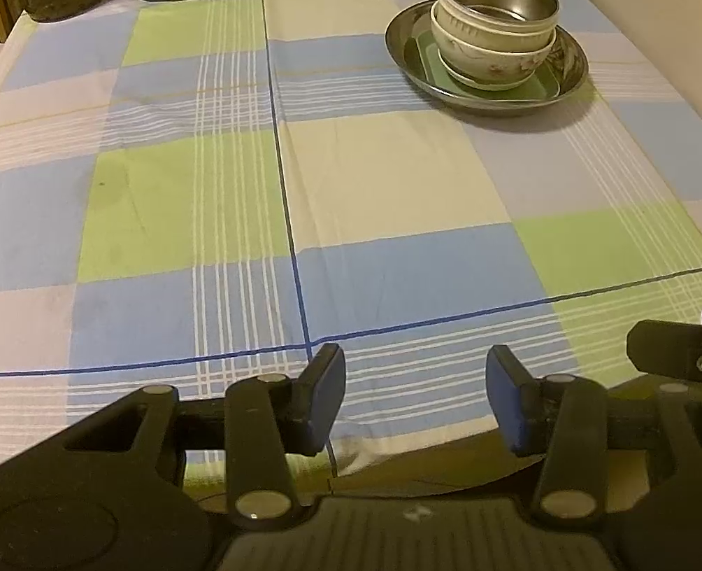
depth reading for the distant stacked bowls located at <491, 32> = 40 cm
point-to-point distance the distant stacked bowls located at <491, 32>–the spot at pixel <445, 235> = 19 cm
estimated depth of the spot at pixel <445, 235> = 40 cm
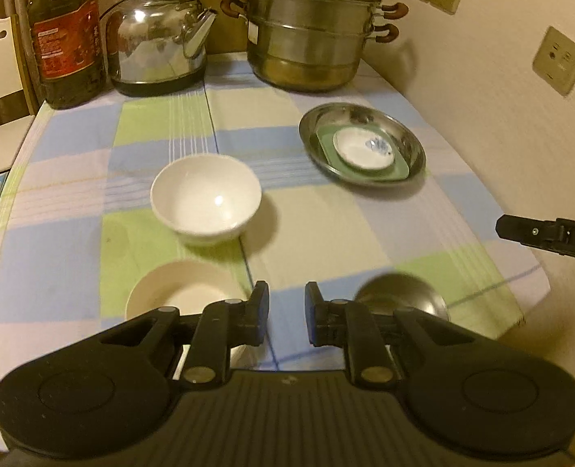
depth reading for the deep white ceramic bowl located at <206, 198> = 37 cm
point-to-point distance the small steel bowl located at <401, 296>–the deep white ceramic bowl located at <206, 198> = 26 cm
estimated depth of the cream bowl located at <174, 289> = 31 cm
